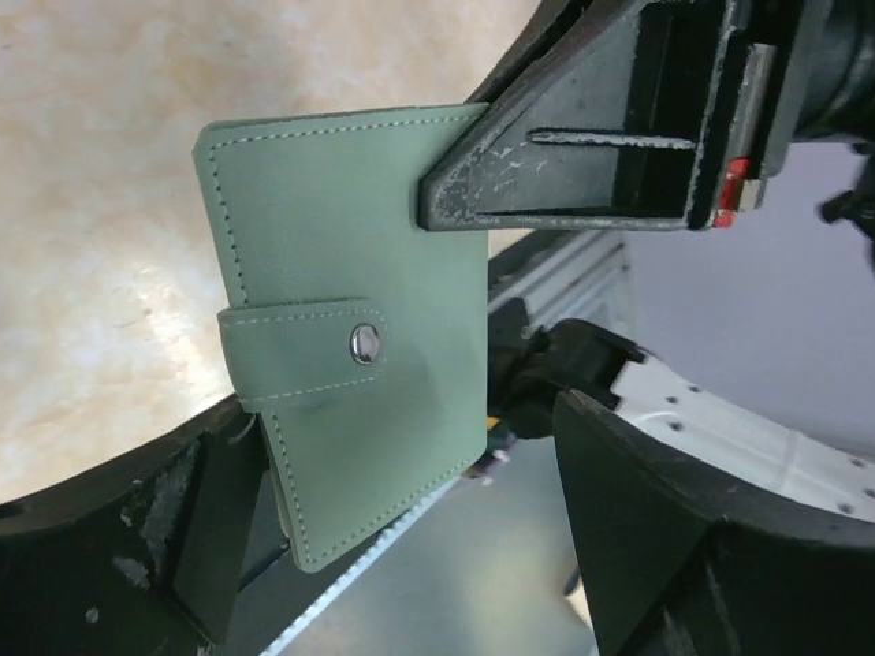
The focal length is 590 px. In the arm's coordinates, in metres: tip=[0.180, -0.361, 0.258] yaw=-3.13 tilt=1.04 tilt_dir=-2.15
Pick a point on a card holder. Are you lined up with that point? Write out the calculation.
Card holder: pixel (345, 342)
Where the gripper would land if lowered straight down: (104, 340)
Gap right in the picture ≈ -0.015 m (as if seen from straight overhead; perspective puts the point's pixel right of the landing spot)
Gap up in the picture ≈ 0.016 m
Picture right, in the arm's axes = (cos(yaw), sin(yaw)) = (cos(-3.13), sin(-3.13)) = (-1.000, -0.012)
Picture up, in the arm's axes = (-sin(yaw), cos(yaw)) = (0.012, -1.000)
Move = gap right × picture right + gap up × picture up = -0.015 × (-1.000, -0.012) + 0.016 × (0.012, -1.000) = (0.015, -0.016) m
Goal = tip + move = (0.180, -0.361) + (0.015, -0.016) = (0.195, -0.377) m
Length of the move = √(0.015² + (-0.016)²) = 0.022 m
Lined up (within 0.02 m)? 0.022 ≥ 0.02, so no
